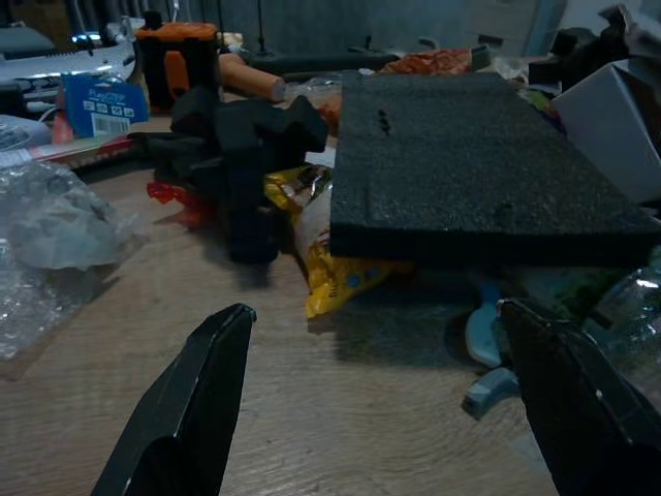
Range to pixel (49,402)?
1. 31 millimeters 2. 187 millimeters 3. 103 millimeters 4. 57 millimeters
2.
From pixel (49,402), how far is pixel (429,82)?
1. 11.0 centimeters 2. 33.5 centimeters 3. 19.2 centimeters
2.
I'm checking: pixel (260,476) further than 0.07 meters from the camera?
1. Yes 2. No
1.
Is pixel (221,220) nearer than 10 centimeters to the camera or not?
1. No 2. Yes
1.
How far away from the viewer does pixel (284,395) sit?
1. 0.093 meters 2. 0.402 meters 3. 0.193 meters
3.
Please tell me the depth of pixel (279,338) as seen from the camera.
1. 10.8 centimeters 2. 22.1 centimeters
2.
